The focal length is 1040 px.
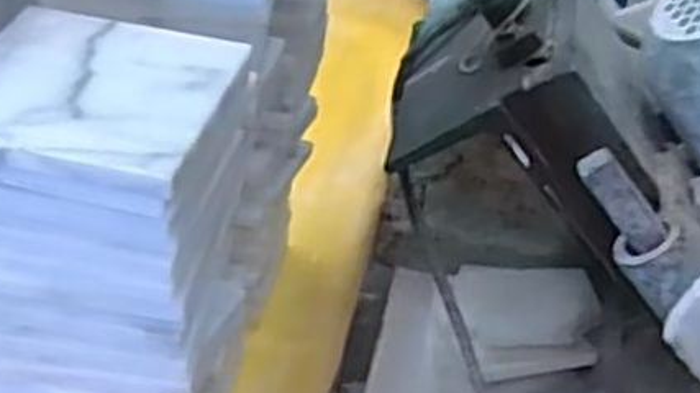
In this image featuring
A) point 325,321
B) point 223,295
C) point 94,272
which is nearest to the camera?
point 94,272

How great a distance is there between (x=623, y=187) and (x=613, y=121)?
5.7 cm

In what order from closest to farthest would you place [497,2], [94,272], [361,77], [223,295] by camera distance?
[94,272]
[223,295]
[497,2]
[361,77]

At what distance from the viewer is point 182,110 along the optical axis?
39.1 centimetres

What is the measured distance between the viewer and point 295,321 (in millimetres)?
774

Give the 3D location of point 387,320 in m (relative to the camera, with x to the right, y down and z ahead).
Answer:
(0.032, 0.106, 0.889)

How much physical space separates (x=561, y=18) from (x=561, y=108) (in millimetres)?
76

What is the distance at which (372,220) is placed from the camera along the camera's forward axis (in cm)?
88.4

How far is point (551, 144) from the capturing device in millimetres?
623

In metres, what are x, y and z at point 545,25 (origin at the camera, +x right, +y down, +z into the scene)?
(0.118, -0.103, 0.654)

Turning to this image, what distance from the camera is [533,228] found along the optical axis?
0.888 m

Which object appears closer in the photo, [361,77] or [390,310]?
[390,310]

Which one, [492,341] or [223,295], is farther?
[492,341]

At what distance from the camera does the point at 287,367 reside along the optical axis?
0.747 metres

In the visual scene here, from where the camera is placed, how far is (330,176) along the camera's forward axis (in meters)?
0.922

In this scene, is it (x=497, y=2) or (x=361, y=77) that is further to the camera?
(x=361, y=77)

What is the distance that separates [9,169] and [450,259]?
59.9cm

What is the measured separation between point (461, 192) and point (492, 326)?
12.3cm

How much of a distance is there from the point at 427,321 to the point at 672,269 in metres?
0.310

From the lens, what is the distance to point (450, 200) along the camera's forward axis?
90.6cm

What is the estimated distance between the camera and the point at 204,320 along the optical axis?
1.545 ft

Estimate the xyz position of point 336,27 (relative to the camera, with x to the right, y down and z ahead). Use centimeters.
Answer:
(-1.5, -18.2, 114.7)

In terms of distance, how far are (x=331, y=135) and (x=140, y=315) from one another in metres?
0.576
